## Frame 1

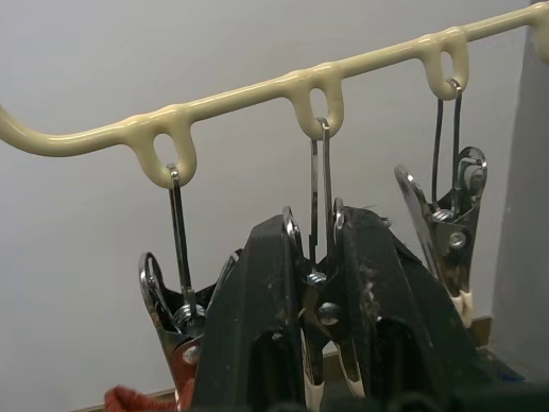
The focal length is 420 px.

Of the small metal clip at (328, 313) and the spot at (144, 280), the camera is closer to the small metal clip at (328, 313).
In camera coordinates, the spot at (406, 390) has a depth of 6.5 centimeters.
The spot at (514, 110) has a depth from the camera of 84.8 centimeters.
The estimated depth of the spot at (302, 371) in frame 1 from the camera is 6.7 centimeters.
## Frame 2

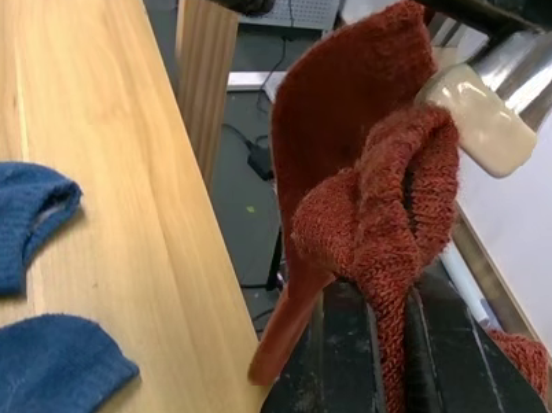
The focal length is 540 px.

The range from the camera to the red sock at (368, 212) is 8.8 centimeters.
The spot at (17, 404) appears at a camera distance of 23.5 centimeters.
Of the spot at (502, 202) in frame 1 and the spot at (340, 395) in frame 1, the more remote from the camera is the spot at (502, 202) in frame 1.
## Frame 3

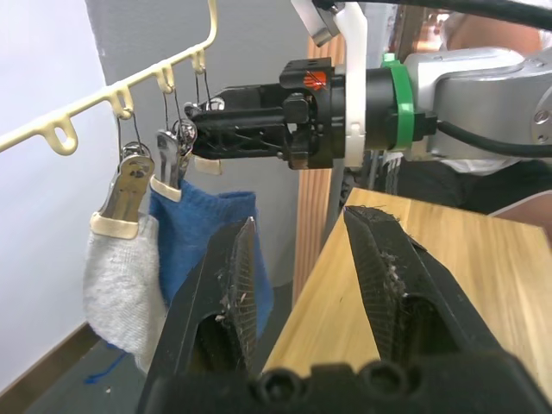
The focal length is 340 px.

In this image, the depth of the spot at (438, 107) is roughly 18.5 centimeters.
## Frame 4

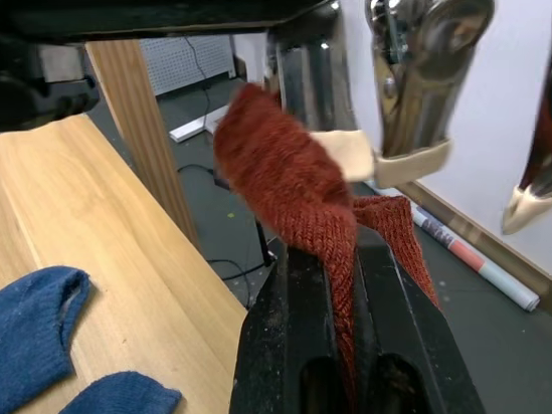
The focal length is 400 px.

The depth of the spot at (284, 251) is 7.2 centimeters.
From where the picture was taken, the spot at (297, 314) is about 6.2 centimeters away.
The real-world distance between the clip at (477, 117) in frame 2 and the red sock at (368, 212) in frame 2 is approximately 2.5 centimeters.
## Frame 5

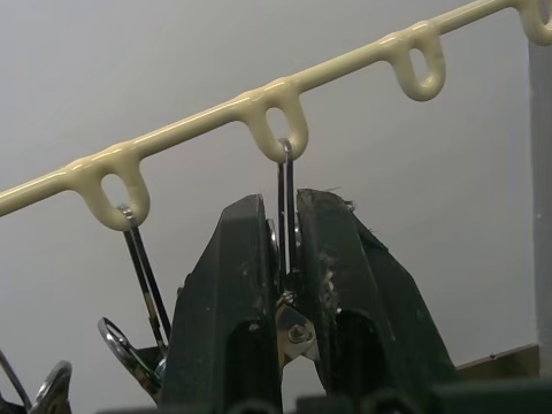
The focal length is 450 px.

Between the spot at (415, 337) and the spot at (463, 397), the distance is 1.2 centimeters.
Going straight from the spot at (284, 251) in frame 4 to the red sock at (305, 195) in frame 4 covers 1.2 centimeters.
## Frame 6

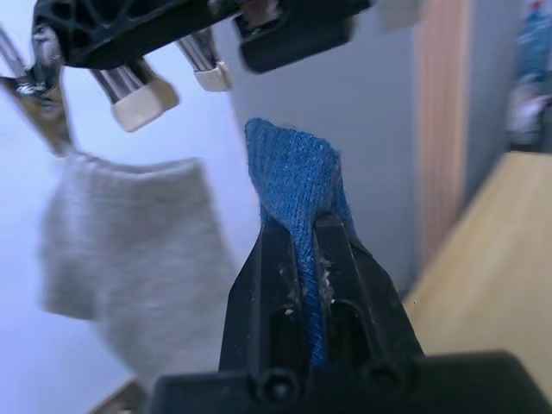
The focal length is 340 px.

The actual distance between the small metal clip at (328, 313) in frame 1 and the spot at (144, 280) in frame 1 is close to 9.1 centimeters.
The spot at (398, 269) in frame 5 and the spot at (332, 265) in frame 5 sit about 1.3 centimeters from each other.
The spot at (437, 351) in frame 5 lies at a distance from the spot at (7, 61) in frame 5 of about 53.1 centimeters.
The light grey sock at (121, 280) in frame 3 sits 15.1 centimeters from the camera.
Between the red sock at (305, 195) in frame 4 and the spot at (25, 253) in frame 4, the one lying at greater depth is the spot at (25, 253) in frame 4.
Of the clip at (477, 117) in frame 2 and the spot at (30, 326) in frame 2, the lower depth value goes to the clip at (477, 117) in frame 2.
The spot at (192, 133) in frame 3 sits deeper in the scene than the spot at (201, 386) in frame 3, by 11.2 centimeters.
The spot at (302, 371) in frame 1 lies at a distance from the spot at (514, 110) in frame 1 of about 95.7 centimeters.
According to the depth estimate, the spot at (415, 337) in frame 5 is 6.7 centimeters from the camera.
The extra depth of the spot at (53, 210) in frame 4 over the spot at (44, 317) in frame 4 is 9.1 centimeters.
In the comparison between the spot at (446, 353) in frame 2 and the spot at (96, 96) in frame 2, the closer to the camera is the spot at (446, 353) in frame 2.
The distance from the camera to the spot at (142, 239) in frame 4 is 33.2 centimeters.
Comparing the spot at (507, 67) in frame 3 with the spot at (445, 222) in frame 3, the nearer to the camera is the spot at (507, 67) in frame 3.
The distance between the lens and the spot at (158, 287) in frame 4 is 29.6 centimeters.
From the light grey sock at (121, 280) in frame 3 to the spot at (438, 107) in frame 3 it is 18.5 centimeters.
